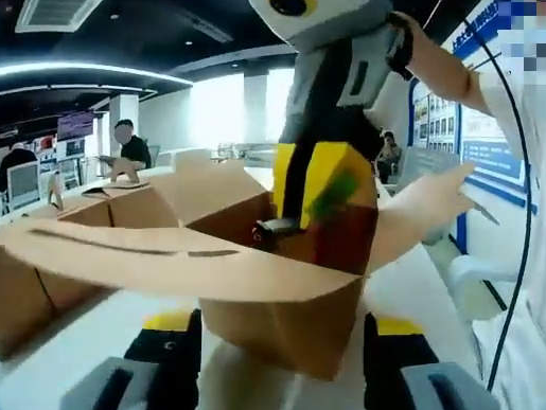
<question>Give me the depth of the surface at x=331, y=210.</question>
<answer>0.103 meters.</answer>
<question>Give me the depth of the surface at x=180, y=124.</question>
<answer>4.675 meters.</answer>
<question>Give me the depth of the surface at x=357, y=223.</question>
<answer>0.105 meters.</answer>
